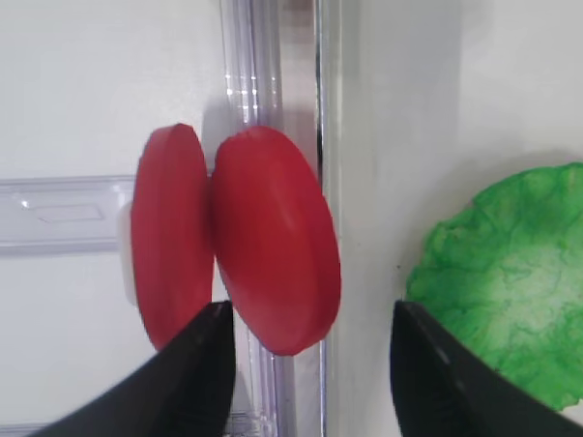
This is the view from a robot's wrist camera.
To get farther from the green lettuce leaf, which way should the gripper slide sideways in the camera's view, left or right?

left

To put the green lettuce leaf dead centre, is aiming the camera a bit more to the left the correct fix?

no

